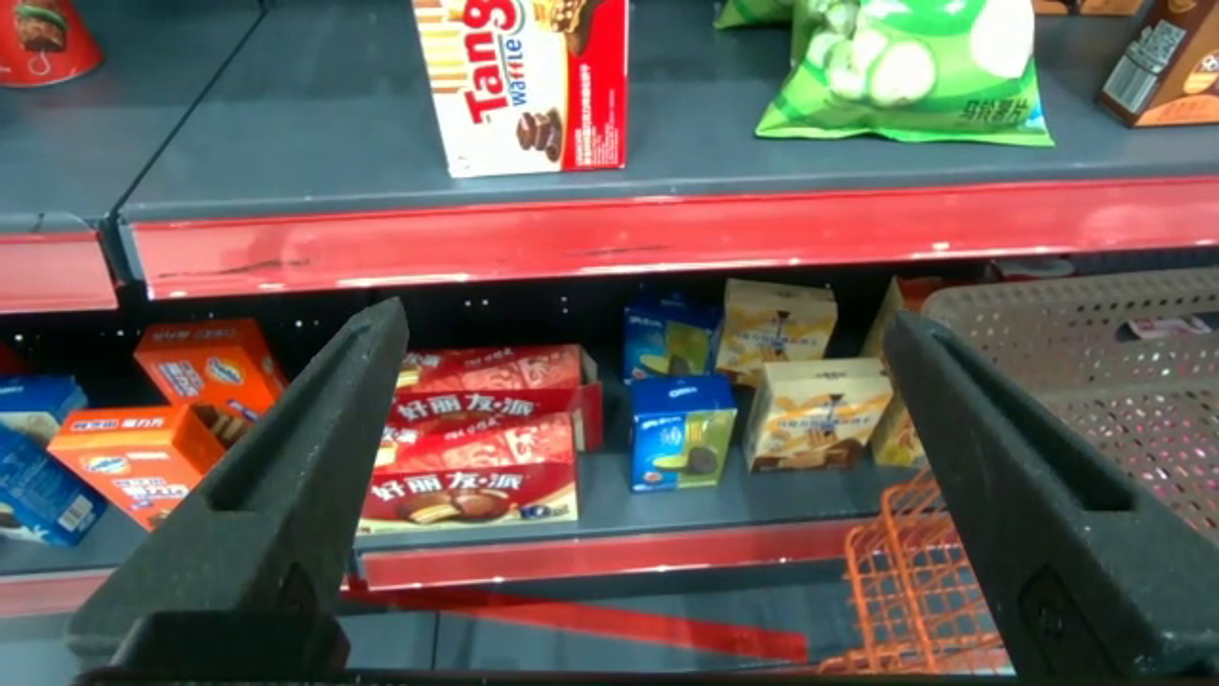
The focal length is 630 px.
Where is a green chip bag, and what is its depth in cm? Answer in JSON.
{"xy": [911, 73], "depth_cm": 31.7}
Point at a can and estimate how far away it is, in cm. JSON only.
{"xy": [48, 48], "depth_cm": 38.4}
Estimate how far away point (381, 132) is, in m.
0.349
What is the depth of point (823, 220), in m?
0.317
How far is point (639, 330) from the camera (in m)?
0.648
